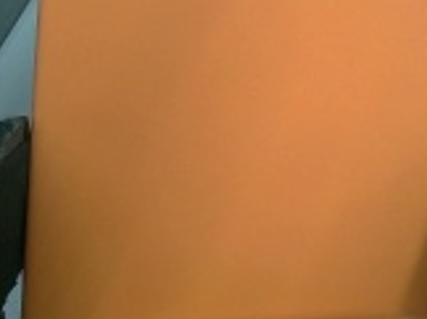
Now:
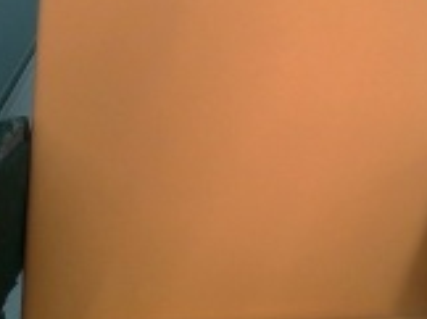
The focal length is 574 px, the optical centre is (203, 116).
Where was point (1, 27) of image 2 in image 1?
out of view
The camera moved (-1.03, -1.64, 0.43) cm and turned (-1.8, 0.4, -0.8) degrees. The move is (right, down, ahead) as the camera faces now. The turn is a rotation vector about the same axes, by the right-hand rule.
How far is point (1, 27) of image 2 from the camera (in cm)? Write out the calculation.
In image 1: out of view, so can't triangulate
Depth ≈ 19.8 cm
